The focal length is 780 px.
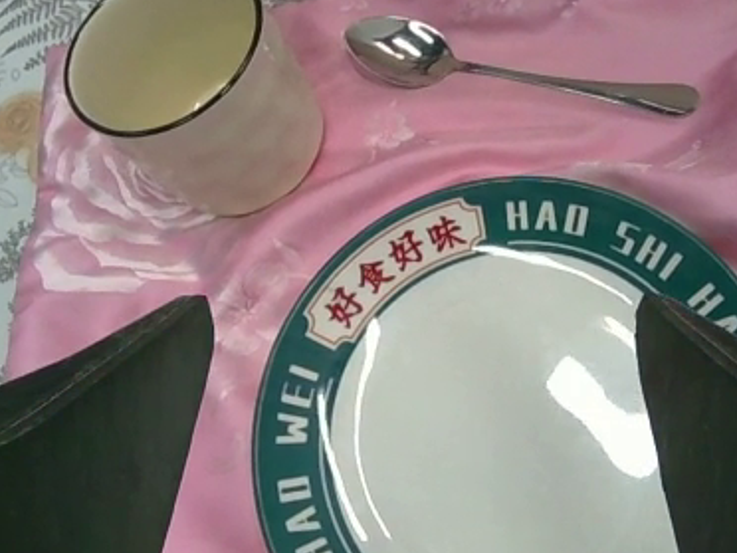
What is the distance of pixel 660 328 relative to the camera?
0.131 meters

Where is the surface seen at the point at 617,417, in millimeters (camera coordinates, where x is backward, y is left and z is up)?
(-290, -93, -53)

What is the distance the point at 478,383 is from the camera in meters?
0.311

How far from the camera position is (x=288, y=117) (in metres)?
0.339

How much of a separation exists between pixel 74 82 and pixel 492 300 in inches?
7.65

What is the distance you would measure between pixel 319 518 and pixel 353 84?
204 mm

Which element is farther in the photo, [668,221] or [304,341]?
[304,341]

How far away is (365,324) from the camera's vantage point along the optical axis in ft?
1.081

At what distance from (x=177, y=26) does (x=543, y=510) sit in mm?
247

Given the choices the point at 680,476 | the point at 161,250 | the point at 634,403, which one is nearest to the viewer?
the point at 680,476

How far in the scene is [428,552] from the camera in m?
0.293

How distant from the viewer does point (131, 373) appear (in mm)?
114

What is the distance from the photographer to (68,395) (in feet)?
0.320

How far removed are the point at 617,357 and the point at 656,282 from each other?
1.32 inches

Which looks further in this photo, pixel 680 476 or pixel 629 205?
pixel 629 205

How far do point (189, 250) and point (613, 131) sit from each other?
201 millimetres

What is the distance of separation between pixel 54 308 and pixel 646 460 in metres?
0.257

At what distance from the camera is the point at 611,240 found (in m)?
0.307

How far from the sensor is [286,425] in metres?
0.316

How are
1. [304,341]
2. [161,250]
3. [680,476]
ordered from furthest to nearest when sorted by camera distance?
[161,250]
[304,341]
[680,476]

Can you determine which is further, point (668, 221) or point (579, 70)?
point (579, 70)

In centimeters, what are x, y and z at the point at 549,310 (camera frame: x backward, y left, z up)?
(-31.2, -7.3, -1.3)

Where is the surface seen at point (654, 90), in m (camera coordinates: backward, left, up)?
(-0.339, -0.130, 0.084)
